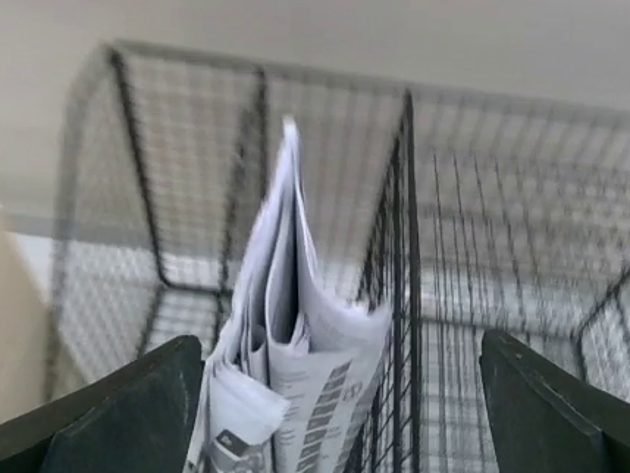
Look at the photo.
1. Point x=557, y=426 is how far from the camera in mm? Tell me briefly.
Somewhere near 88 mm.
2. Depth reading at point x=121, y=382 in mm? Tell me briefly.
Depth: 110 mm.
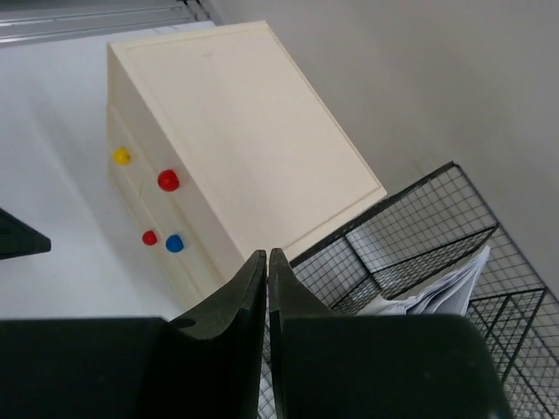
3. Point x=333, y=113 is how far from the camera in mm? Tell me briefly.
Somewhere near 584 mm.
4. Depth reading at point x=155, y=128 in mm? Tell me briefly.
Depth: 276 mm.
